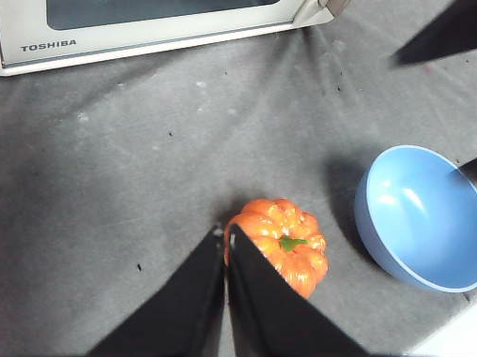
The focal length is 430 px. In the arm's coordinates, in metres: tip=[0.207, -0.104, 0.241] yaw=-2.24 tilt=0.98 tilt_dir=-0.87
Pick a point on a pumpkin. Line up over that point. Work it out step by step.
Pumpkin: pixel (285, 244)
Where the gripper would land: (140, 337)
Offset right in the image ≈ 0.094 m
Offset up in the image ≈ 0.057 m
Image right, in the arm's axes = (cos(yaw), sin(yaw)) = (cos(-2.24), sin(-2.24)) = (-0.620, -0.784)
Image up, in the arm's axes = (-sin(yaw), cos(yaw)) = (0.784, -0.620)
Move = offset right * image right + offset up * image up = 0.094 * (-0.620, -0.784) + 0.057 * (0.784, -0.620) = (-0.014, -0.109) m
Target = tip + move = (0.207, -0.104) + (-0.014, -0.109) = (0.193, -0.213) m
Length of the move = sqrt((-0.014)^2 + (-0.109)^2) = 0.110 m
Lined up already (within 0.02 m)? 0.110 >= 0.02, so no
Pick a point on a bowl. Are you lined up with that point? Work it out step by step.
Bowl: pixel (426, 230)
Where the gripper would land: (140, 337)
Offset right in the image ≈ 0.278 m
Offset up in the image ≈ 0.111 m
Image right, in the arm's axes = (cos(yaw), sin(yaw)) = (cos(-2.24), sin(-2.24)) = (-0.620, -0.784)
Image up, in the arm's axes = (-sin(yaw), cos(yaw)) = (0.784, -0.620)
Move = offset right * image right + offset up * image up = 0.278 * (-0.620, -0.784) + 0.111 * (0.784, -0.620) = (-0.085, -0.287) m
Target = tip + move = (0.207, -0.104) + (-0.085, -0.287) = (0.122, -0.391) m
Length of the move = sqrt((-0.085)^2 + (-0.287)^2) = 0.299 m
Lined up (within 0.02 m)? 0.299 >= 0.02, so no
